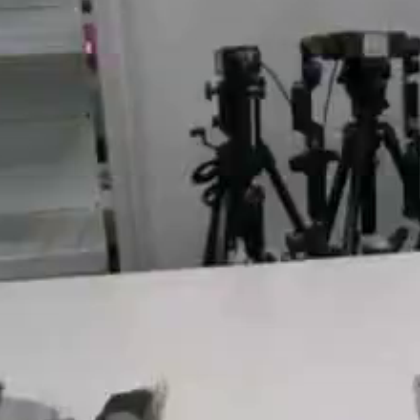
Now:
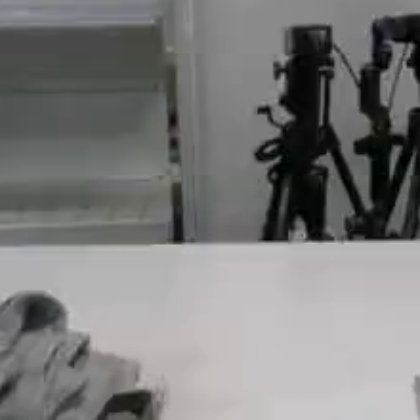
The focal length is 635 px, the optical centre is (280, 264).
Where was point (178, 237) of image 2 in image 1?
[114, 266]
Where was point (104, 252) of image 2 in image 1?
[35, 288]
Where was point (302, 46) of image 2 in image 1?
[230, 68]
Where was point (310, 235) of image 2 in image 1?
[251, 256]
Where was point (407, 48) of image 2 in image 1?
[337, 65]
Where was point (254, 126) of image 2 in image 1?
[188, 149]
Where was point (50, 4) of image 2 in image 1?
out of view
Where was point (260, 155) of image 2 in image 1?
[197, 178]
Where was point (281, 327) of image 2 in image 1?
[216, 356]
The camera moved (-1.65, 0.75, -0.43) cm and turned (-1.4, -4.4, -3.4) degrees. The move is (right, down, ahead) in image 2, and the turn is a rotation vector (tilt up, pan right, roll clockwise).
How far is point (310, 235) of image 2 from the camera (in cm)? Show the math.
Match in image 1: (251, 256)
Lens distortion: small
With the camera's turn undone = (251, 256) rotated by (1.4, 4.4, 3.4) degrees = (301, 240)
Disparity in x = 301 - 310 = -9 px, too small to triangulate
Depth by eye ≈ 115.5 cm
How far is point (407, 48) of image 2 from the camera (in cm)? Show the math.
Match in image 1: (337, 65)
Lens distortion: small
With the camera's turn undone = (337, 65) rotated by (1.4, 4.4, 3.4) degrees = (400, 51)
Disparity in x = 400 - 407 = -7 px, too small to triangulate
Depth by eye ≈ 128.6 cm
